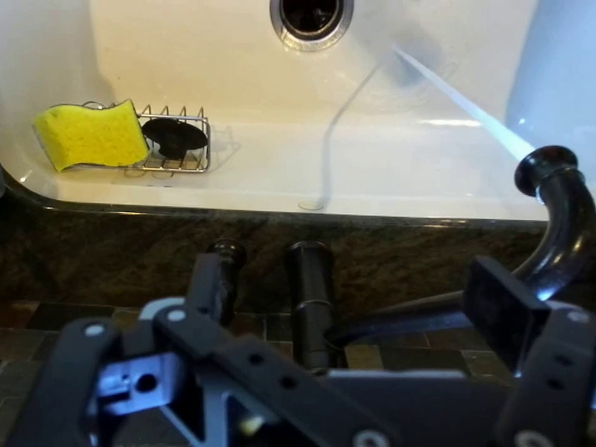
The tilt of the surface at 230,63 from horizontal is 2°.
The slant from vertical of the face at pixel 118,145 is 84°.
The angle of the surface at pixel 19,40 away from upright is 4°.
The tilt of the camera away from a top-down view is 30°.
